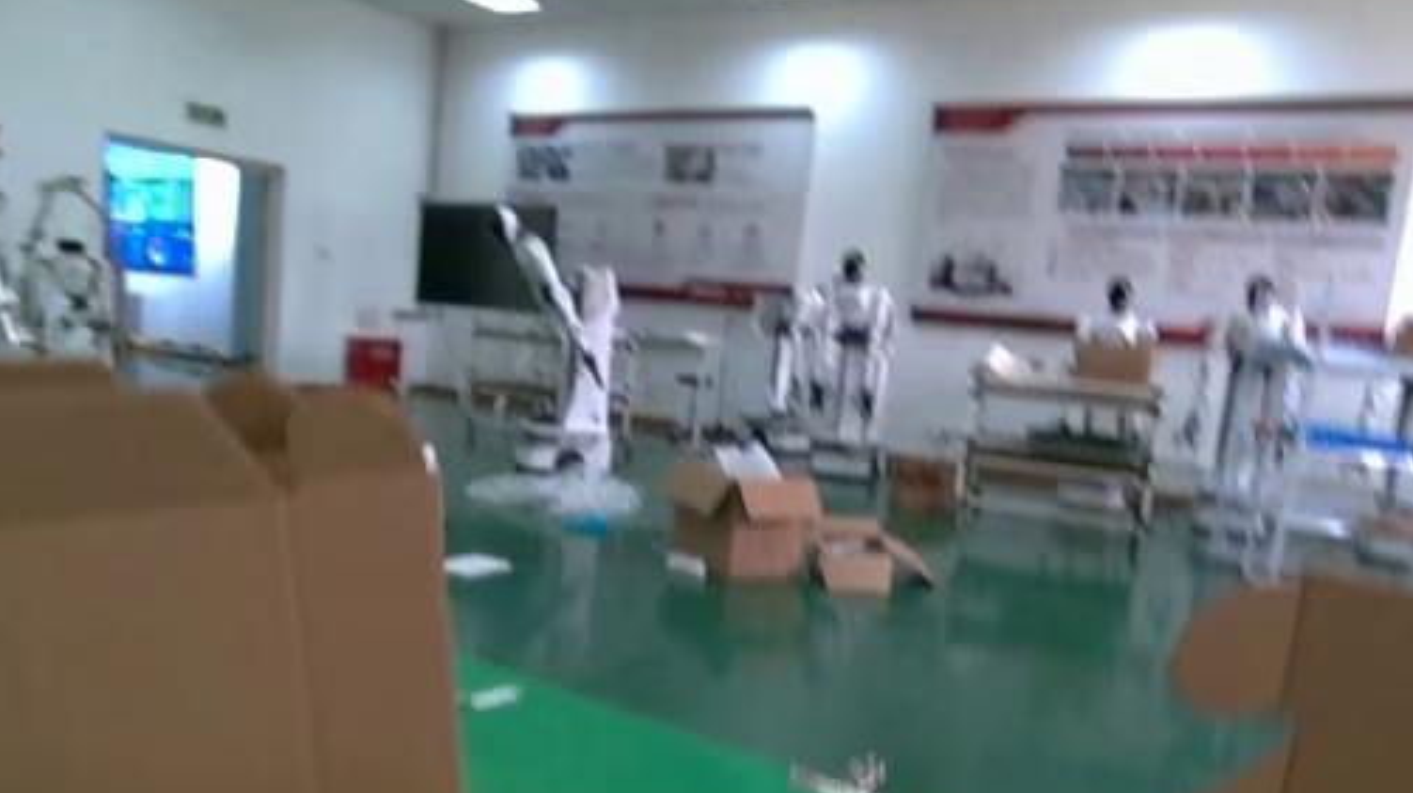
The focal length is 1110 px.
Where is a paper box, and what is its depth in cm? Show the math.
Location: (743, 529)
Edge pixels: (674, 511), (807, 535)
Size in the image = √((807 - 674)² + (535 - 511)²) = 135 px
Physical size ≈ 35.9 cm
Distance from the camera = focal length × physical size / size in the image = 1110 × 35.9 / 135 = 295.2 cm
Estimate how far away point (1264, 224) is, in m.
3.319
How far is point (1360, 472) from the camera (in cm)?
293.8
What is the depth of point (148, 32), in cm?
490.4
